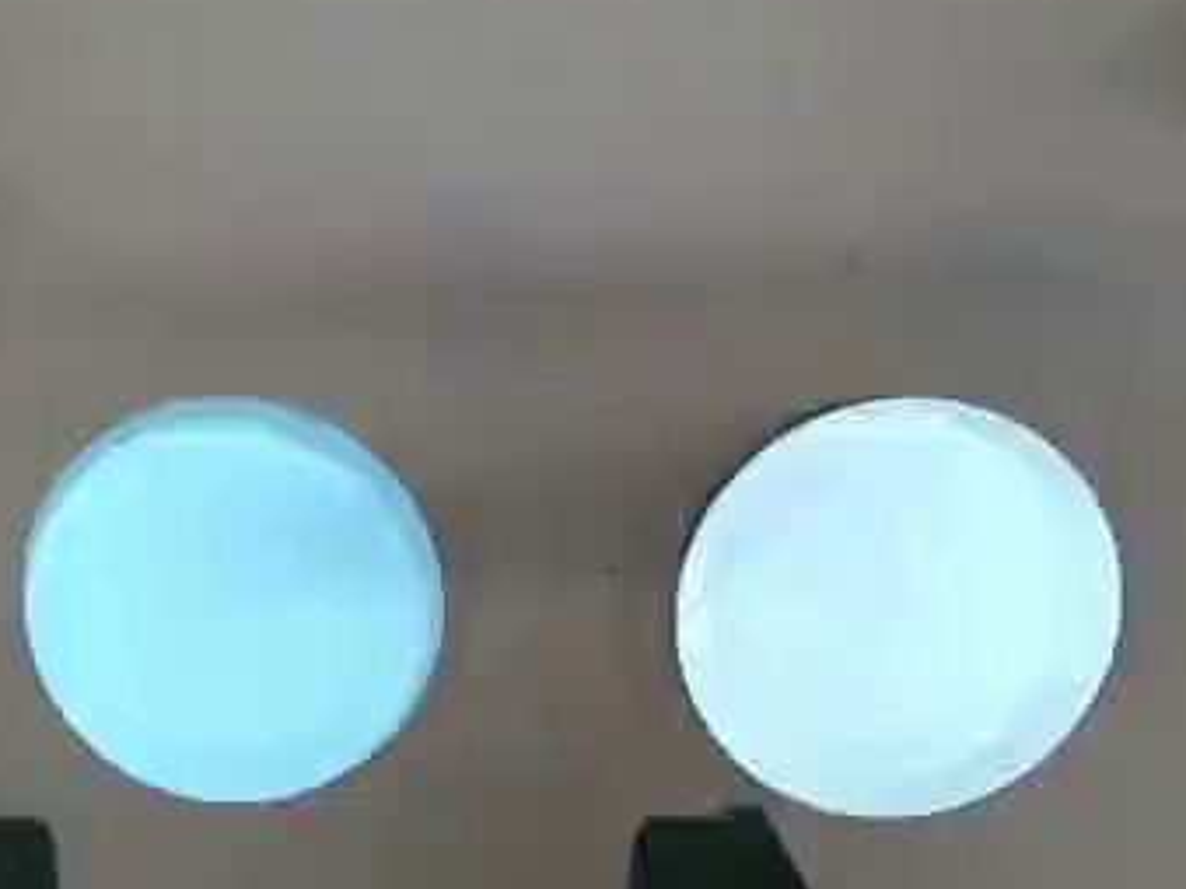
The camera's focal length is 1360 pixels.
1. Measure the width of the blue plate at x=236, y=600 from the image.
17.2 centimeters
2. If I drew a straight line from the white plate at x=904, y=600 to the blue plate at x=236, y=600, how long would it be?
28.0 centimeters
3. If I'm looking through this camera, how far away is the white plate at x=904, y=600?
57.2 centimeters
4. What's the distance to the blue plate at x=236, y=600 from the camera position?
54.5 centimeters
